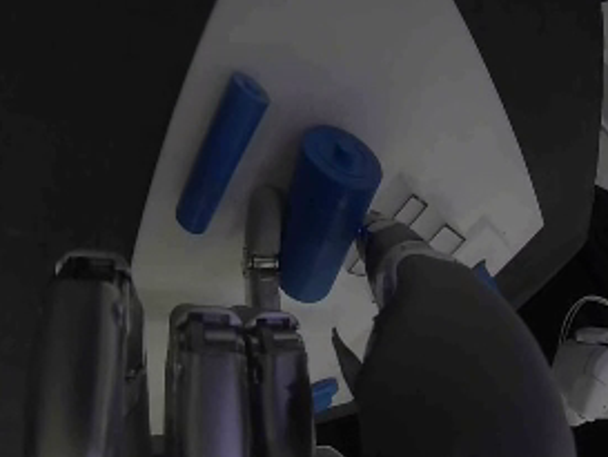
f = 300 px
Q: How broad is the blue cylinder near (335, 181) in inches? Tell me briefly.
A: The physical width of the blue cylinder near (335, 181) comes out to 1.1 inches.
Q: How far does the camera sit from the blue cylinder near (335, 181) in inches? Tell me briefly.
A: The blue cylinder near (335, 181) is at a depth of 3.9 inches.
